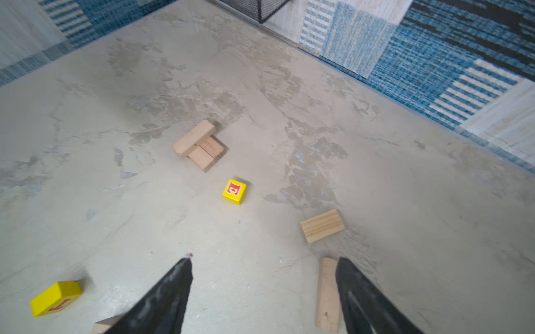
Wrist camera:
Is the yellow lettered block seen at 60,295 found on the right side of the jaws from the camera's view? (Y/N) N.
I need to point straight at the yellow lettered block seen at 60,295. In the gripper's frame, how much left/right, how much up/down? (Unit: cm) 23.4 centimeters left, then 13.7 centimeters down.
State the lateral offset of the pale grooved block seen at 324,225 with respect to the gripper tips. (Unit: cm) 9.0 centimeters right.
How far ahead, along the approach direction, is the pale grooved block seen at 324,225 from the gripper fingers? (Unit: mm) 148 millimeters.
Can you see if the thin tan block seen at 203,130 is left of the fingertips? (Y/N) Y.
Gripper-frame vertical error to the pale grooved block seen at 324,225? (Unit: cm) 11.3 centimeters down.
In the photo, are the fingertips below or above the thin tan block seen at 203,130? Below.
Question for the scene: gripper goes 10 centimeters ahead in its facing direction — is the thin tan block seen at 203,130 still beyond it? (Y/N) Y.
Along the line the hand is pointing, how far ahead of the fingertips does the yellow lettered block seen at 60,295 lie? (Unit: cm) 7.1 centimeters.
